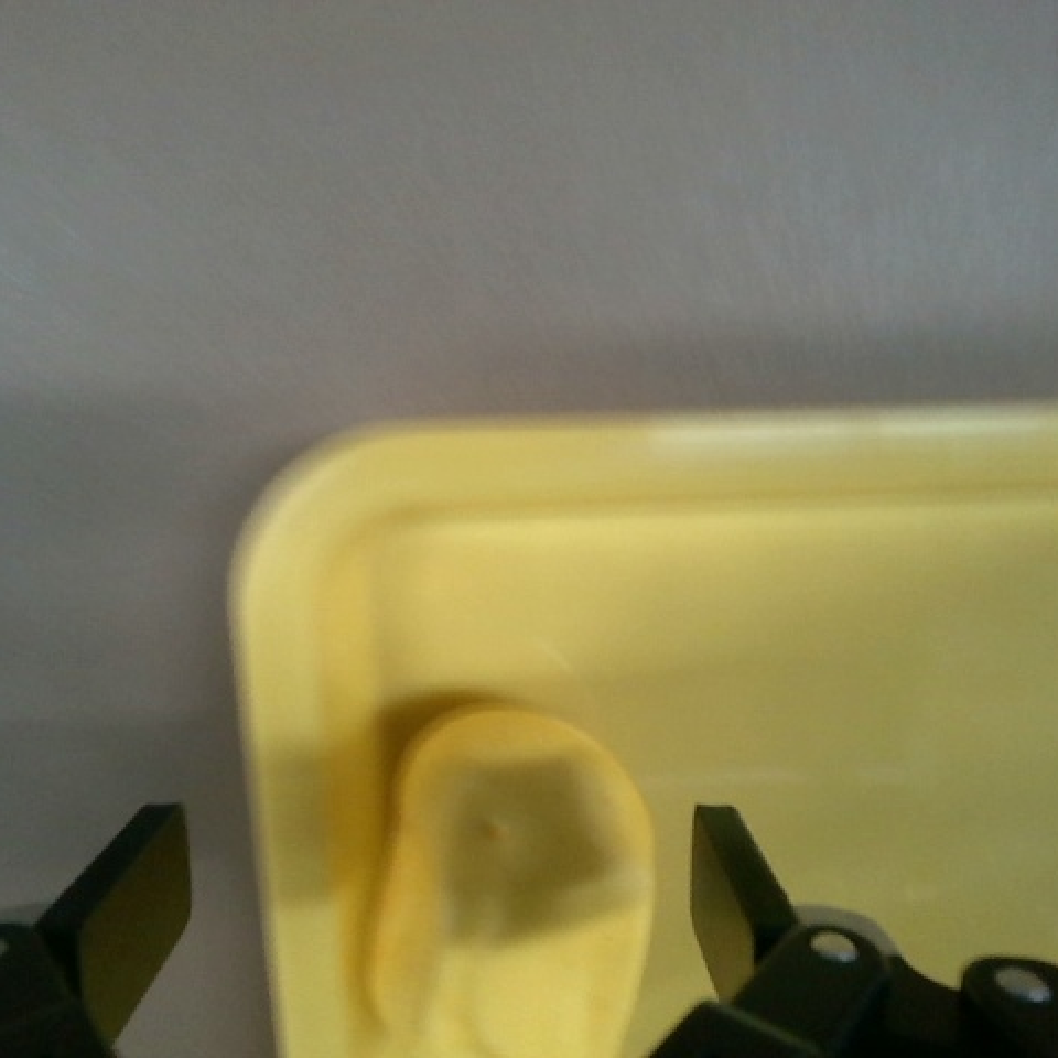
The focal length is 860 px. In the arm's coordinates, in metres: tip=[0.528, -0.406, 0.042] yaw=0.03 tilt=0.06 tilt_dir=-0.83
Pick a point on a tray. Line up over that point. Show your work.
Tray: at (898, 633)
Spot straight below the gripper: (444, 805)
Gap right in the picture ≈ 0.109 m
Gap up in the picture ≈ 0.031 m
Picture right, in the arm's axes = (cos(yaw), sin(yaw)) = (cos(0.03), sin(0.03)) = (1.000, 0.030)
Picture up, in the arm's axes = (-sin(yaw), cos(yaw)) = (-0.030, 1.000)
Move = gap right × picture right + gap up × picture up = 0.109 × (1.000, 0.030) + 0.031 × (-0.030, 1.000) = (0.108, 0.034) m
Goal = tip + move = (0.528, -0.406) + (0.108, 0.034) = (0.636, -0.372) m
Length of the move = √(0.108² + 0.034²) = 0.113 m
Lined up before the move (within 0.02 m)? 0.113 ≥ 0.02, so no
